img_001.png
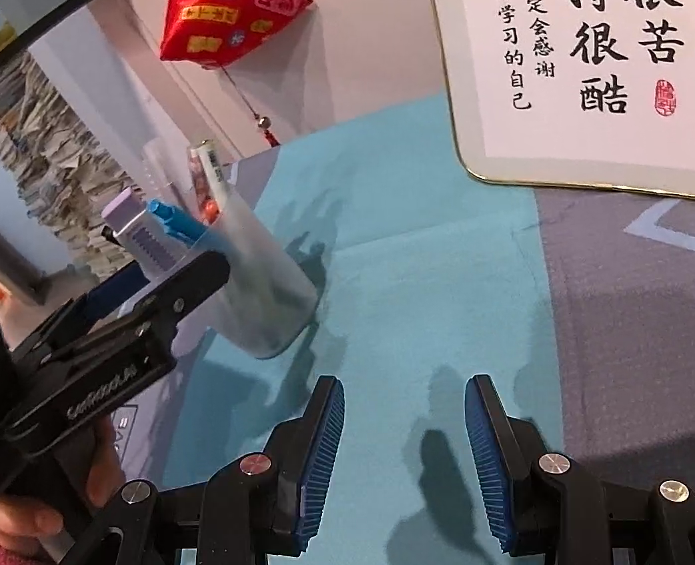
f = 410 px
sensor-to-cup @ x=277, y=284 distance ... 24cm
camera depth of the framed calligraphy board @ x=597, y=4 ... 15cm
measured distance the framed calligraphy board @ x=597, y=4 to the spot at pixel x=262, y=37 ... 46cm
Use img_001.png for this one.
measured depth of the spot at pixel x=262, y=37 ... 49cm
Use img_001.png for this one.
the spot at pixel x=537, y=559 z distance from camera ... 12cm
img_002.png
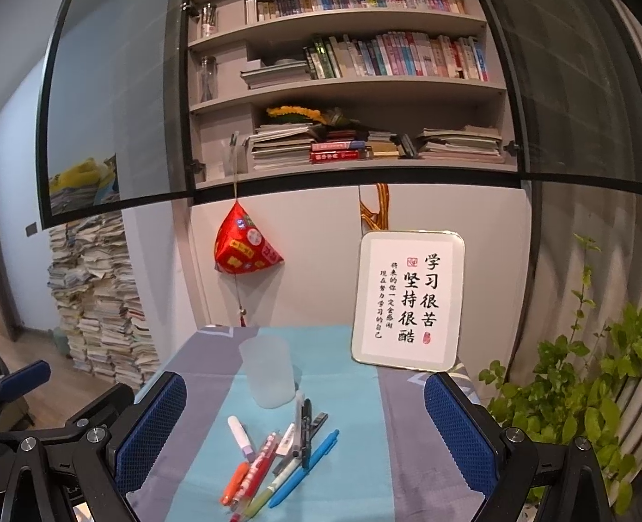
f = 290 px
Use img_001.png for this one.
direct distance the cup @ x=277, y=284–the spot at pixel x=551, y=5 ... 23cm
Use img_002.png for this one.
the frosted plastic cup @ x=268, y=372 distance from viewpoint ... 38cm
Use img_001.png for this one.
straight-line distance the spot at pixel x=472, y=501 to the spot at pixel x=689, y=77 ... 24cm
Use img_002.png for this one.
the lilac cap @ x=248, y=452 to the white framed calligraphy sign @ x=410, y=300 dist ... 35cm
